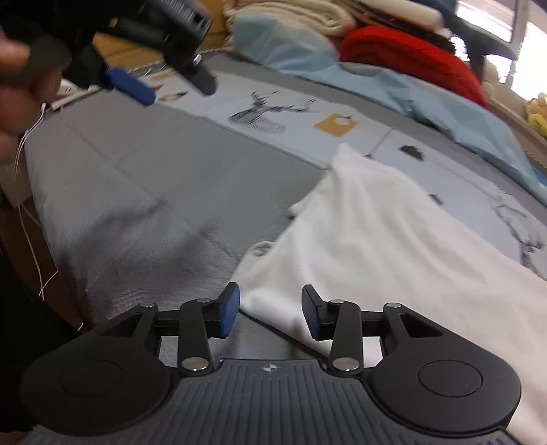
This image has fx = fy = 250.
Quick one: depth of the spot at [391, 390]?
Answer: Approximately 4.5 centimetres.
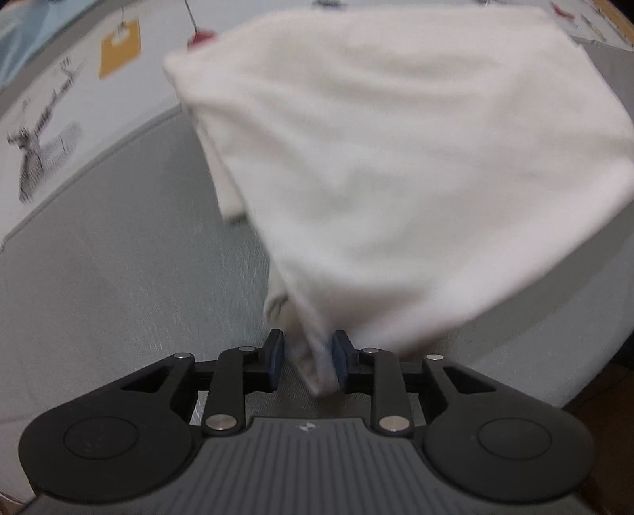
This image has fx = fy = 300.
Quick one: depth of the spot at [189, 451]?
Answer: Approximately 4.8 centimetres.
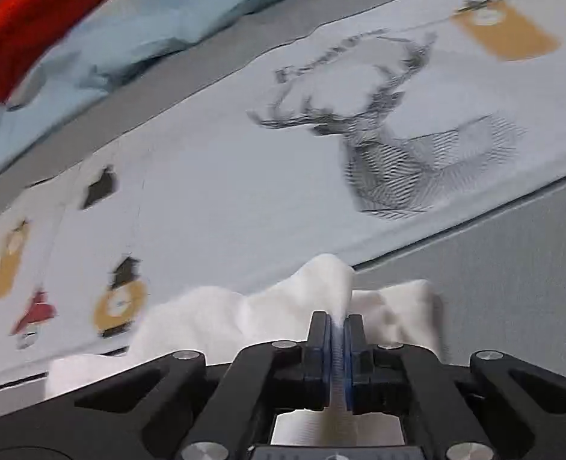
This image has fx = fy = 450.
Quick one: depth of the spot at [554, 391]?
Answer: Approximately 7.0 centimetres.
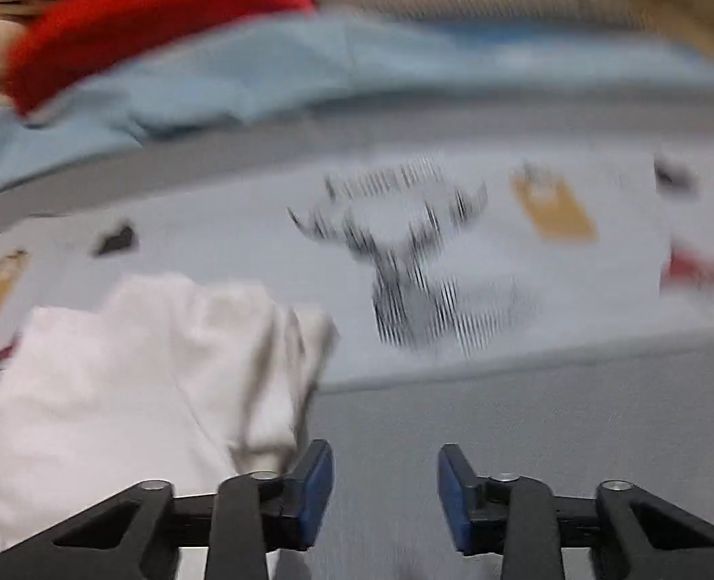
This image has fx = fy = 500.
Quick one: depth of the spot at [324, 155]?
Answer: Approximately 58.5 centimetres.
